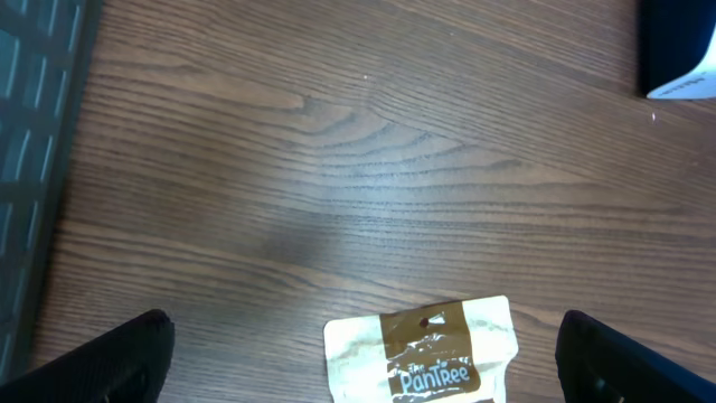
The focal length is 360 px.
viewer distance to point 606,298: 32.8 centimeters
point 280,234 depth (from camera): 26.8 centimeters
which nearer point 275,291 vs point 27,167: point 27,167
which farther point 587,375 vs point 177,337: point 177,337
